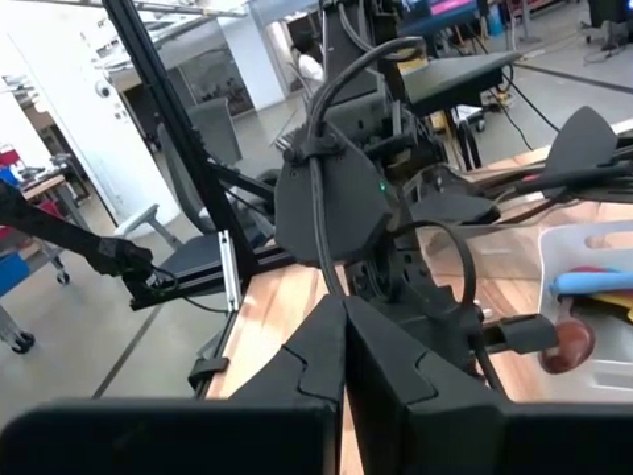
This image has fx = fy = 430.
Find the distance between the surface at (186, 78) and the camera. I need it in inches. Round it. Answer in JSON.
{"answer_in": 211}
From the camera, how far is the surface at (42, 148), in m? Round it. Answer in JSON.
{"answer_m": 4.88}
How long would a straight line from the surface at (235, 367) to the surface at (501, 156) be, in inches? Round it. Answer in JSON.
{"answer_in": 118}
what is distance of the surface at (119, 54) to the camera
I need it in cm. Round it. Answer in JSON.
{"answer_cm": 469}
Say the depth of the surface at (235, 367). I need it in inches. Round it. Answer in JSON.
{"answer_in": 24}
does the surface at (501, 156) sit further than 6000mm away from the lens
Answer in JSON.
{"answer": false}
